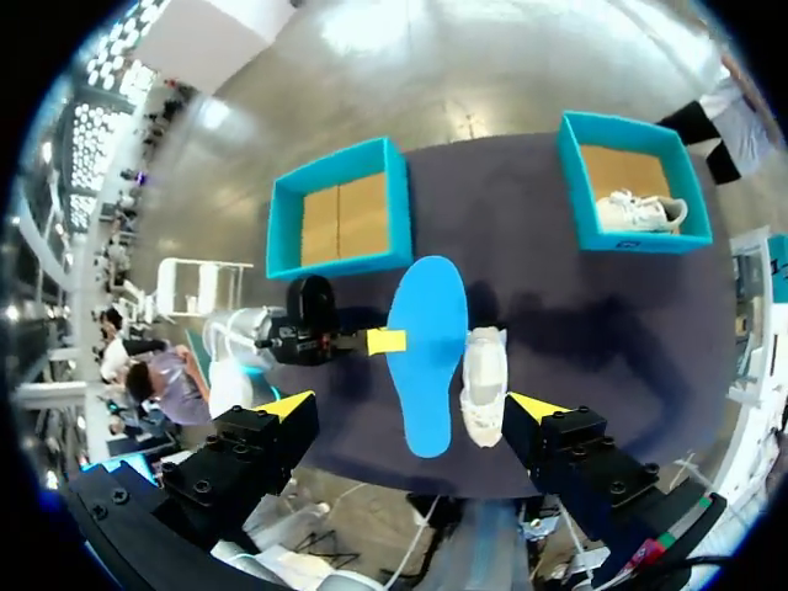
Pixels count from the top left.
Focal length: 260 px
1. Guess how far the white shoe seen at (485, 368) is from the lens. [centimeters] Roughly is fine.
about 51 centimeters
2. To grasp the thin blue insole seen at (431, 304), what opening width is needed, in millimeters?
about 81 millimeters
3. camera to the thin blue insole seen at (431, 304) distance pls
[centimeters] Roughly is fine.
about 27 centimeters
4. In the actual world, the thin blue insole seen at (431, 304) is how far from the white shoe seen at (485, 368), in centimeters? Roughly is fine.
about 30 centimeters
